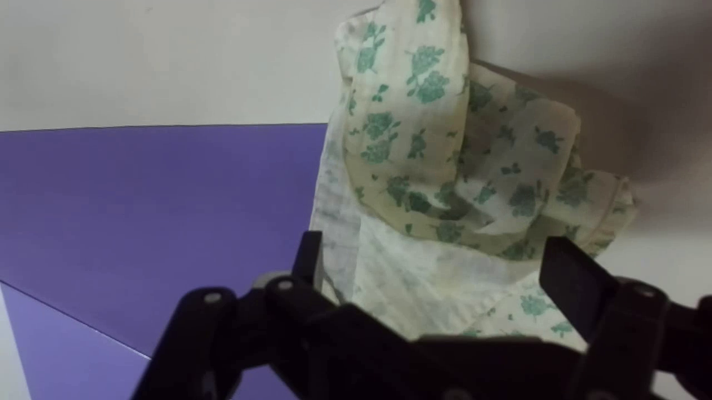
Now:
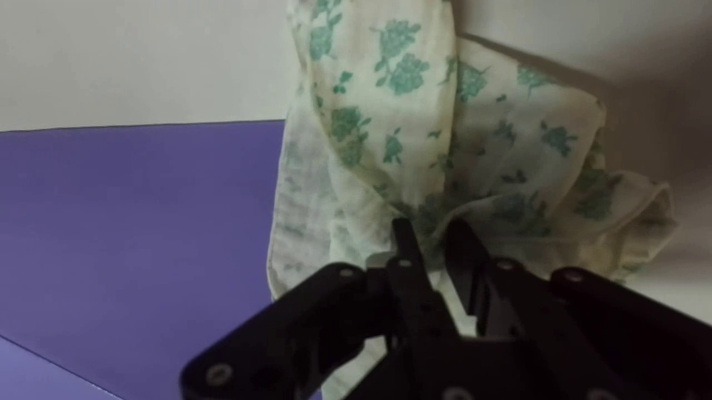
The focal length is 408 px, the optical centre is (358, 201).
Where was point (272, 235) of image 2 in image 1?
[312, 218]
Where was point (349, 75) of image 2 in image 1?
[386, 87]
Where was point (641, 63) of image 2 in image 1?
[608, 83]
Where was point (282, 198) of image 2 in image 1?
[321, 188]
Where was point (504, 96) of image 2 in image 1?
[505, 108]
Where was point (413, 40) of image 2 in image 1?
[437, 61]
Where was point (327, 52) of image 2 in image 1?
[370, 67]
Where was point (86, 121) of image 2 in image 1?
[154, 122]
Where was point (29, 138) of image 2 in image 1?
[101, 135]
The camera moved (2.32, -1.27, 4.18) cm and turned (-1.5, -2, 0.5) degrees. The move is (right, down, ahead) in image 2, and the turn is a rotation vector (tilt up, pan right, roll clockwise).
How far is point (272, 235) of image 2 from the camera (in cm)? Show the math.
Match in image 1: (312, 218)
Lens distortion: small
Without the rotation = (312, 218) rotated by (1.5, 2, -0.5) degrees = (327, 208)
Shift in x = 327 - 272 = 55 px
Pixels from centre = 327 - 358 = -31 px
Depth = (focal length * move right - pixels from centre * move ahead) / shift = (408 * 2.32 - (-31) * 4.18) / 55 = (946.56 - (-129.58)) / 55 = 1076.14 / 55 = 19.6 cm
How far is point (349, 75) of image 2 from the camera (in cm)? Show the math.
Match in image 1: (386, 87)
Lens distortion: small
Without the rotation = (386, 87) rotated by (1.5, 2, -0.5) degrees = (400, 75)
Shift in x = 400 - 349 = 51 px
Pixels from centre = 400 - 358 = 42 px
Depth = (focal length * move right - pixels from centre * move ahead) / shift = (408 * 2.32 - 42 * 4.18) / 51 = (946.56 - 175.56) / 51 = 771 / 51 = 15.1 cm
